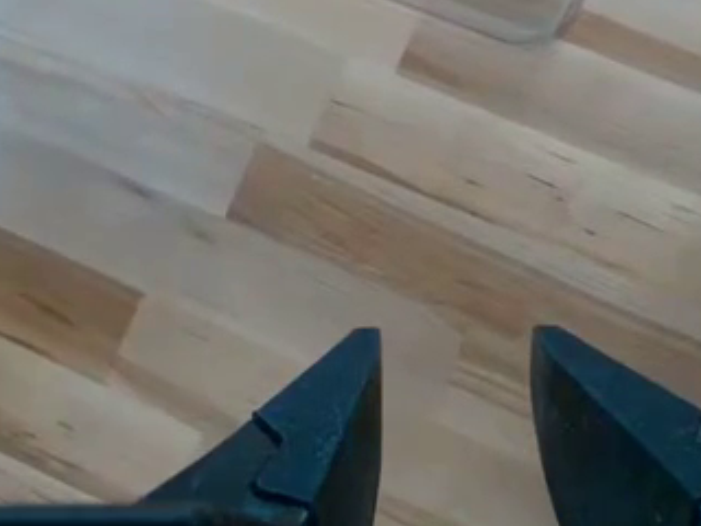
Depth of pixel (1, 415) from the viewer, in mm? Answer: roughly 324 mm
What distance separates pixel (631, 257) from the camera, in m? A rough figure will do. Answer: roughly 0.30 m
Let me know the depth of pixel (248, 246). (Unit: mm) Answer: roughly 320 mm
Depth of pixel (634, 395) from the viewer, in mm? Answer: roughly 79 mm
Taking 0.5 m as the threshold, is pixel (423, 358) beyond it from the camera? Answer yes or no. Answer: no
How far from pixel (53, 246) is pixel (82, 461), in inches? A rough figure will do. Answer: roughly 4 in
